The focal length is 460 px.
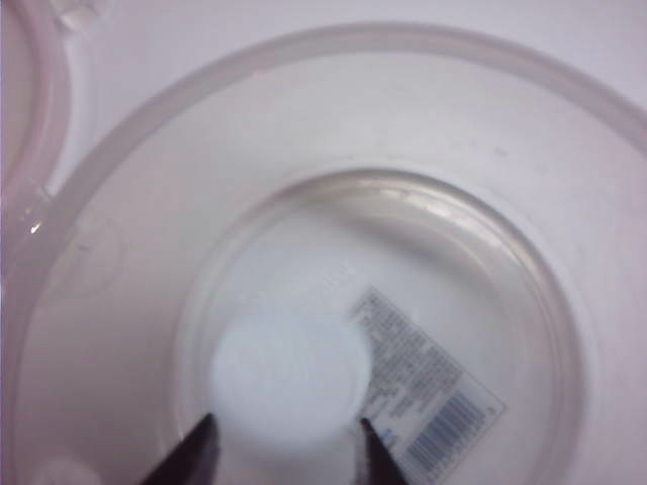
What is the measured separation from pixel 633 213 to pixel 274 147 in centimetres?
12.7

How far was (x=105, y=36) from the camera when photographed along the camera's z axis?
0.622 feet

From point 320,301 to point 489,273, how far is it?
0.193 feet

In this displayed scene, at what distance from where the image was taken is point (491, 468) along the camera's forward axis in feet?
0.485

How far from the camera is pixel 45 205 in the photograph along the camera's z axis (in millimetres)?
178

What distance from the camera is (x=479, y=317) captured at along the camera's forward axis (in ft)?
0.510

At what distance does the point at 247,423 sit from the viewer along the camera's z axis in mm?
154

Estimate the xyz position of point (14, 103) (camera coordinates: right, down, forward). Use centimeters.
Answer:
(-12.7, -5.6, 18.6)

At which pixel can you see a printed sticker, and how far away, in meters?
[435, 395], 0.153 meters

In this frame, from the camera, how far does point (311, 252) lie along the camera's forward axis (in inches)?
6.52

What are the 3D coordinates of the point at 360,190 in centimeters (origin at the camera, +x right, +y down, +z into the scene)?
(1.1, -1.8, 16.7)

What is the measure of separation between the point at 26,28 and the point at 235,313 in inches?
5.81

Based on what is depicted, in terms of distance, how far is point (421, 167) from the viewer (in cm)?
16.6

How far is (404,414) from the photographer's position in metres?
0.153

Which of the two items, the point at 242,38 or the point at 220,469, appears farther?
the point at 242,38

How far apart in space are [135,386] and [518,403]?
13.1 cm

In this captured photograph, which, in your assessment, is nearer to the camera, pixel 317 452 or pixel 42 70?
pixel 317 452
